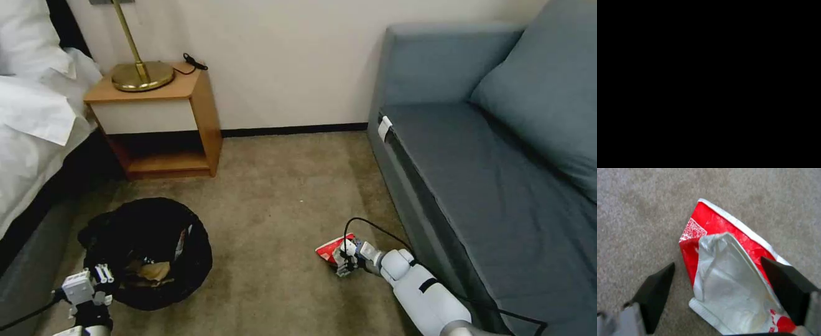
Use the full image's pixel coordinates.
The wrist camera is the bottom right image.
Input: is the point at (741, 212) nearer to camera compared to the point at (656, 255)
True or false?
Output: false
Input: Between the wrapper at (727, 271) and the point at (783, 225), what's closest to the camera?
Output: the wrapper at (727, 271)
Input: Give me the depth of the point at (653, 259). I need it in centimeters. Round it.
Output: 12cm
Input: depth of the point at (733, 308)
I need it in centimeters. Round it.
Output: 11cm
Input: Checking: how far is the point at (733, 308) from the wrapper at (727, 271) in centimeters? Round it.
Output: 3cm
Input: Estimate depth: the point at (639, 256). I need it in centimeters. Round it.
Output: 12cm
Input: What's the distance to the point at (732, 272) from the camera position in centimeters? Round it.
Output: 10cm
